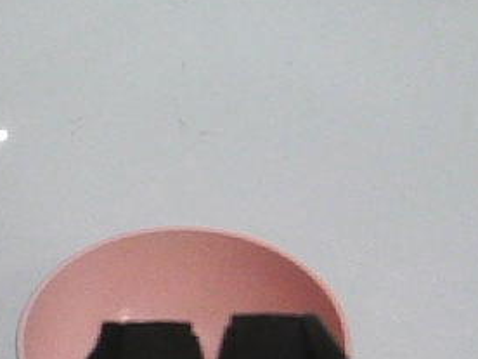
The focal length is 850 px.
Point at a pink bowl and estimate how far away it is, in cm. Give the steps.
Location: (193, 274)
Edge pixels: (18, 346), (308, 272)
Apparent span = sqrt((308 - 18)^2 + (346 - 272)^2) = 299 px
Physical span ≈ 13.3 cm
Distance from the camera = focal length * physical span / apparent span = 850 * 13.3 / 299 = 37.8 cm
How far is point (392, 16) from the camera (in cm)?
78.3
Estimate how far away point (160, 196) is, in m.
0.526
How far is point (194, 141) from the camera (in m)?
0.585
